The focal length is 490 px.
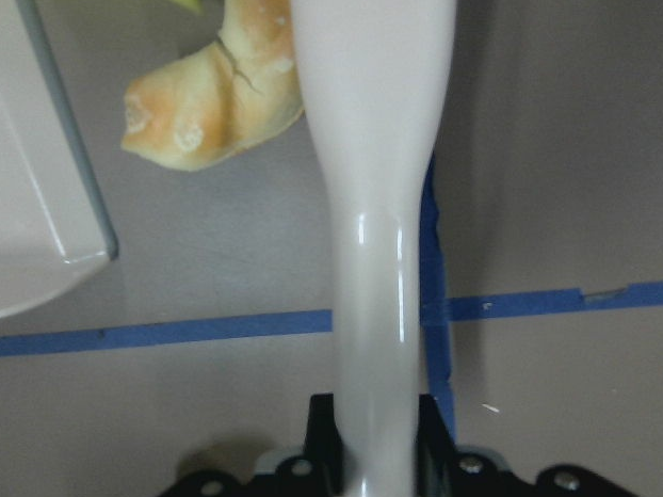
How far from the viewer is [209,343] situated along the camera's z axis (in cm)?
20.5

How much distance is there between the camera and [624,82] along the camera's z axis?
15.5 cm

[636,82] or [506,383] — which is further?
[506,383]

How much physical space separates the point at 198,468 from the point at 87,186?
13.6 cm

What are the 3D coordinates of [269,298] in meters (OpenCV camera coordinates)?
(-0.025, 0.020, 0.195)

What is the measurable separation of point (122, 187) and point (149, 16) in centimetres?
6.1

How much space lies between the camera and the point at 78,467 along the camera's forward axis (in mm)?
237

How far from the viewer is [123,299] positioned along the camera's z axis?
20.2 centimetres

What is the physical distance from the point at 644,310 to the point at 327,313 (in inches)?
4.67

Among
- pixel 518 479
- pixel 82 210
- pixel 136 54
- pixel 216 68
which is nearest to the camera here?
pixel 518 479

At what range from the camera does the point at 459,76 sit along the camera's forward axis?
6.27 inches

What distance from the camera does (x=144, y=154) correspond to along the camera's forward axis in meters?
0.151

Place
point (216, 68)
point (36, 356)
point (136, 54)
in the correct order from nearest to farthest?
point (216, 68) < point (136, 54) < point (36, 356)

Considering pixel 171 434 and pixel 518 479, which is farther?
pixel 171 434

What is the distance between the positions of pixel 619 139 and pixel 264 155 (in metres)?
0.120

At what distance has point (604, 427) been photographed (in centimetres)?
20.0

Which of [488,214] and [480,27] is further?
[488,214]

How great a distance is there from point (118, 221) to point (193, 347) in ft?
0.194

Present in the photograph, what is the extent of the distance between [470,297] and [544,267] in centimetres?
2.9

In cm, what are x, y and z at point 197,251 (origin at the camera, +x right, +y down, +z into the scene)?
(-5.1, 0.1, 19.1)

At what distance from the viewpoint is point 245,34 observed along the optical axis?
138mm

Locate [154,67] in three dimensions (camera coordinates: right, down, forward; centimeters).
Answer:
(-6.0, -6.1, 16.8)

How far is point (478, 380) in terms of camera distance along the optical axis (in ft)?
0.651
